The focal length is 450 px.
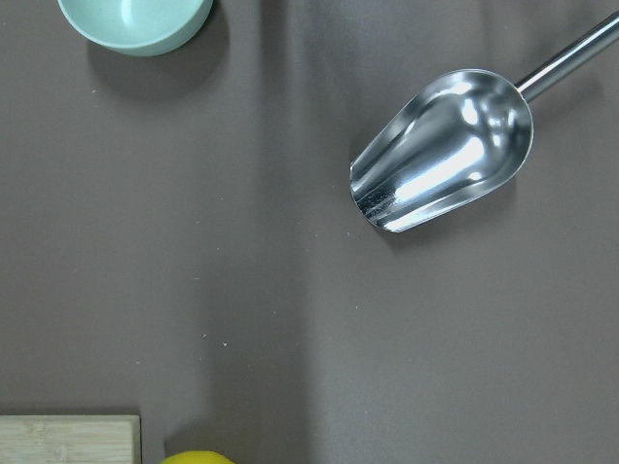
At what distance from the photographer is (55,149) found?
1.357 ft

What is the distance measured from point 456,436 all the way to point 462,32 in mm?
340

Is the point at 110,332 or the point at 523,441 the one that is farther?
the point at 110,332

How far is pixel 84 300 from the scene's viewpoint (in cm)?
40.0

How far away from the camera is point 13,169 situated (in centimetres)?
41.6

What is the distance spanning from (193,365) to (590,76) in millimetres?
417

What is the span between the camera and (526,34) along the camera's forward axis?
1.260ft

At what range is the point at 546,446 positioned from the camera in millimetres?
357

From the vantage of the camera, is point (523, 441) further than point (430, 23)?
No

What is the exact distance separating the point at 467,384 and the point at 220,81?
0.336 metres

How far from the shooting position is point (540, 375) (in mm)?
362

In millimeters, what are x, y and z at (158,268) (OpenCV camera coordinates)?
(-133, 33, 397)

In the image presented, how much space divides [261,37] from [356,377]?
31.0cm

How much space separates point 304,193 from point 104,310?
205 millimetres

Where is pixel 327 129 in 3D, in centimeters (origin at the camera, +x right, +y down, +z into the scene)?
(1.6, -8.9, 39.3)

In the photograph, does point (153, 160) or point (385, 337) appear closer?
point (385, 337)

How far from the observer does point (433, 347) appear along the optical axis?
1.217ft

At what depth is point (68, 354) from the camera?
1.305 ft

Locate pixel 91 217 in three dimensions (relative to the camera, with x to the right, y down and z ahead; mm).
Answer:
(-196, -13, 406)

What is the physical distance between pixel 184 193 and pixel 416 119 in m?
0.209

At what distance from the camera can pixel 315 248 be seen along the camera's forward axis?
386 millimetres
